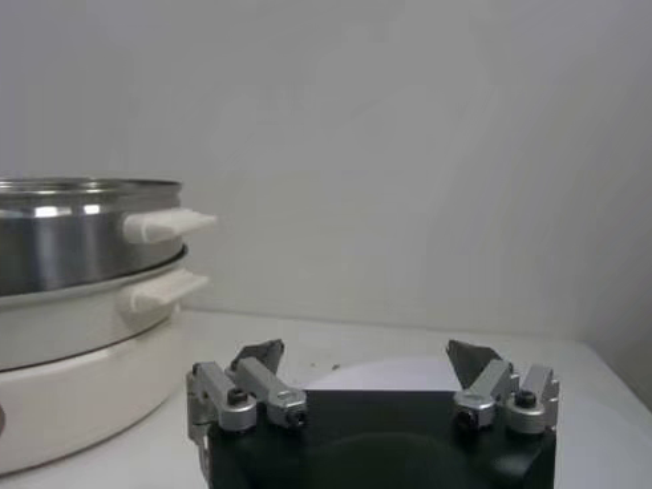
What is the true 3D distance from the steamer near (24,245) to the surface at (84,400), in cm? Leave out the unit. 13
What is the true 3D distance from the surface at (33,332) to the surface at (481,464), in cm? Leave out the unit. 33
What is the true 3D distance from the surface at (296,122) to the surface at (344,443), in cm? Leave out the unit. 57
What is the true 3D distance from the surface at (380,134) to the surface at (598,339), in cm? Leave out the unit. 42
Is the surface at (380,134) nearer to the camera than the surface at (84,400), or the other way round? surface at (84,400)
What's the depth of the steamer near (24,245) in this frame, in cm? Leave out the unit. 32
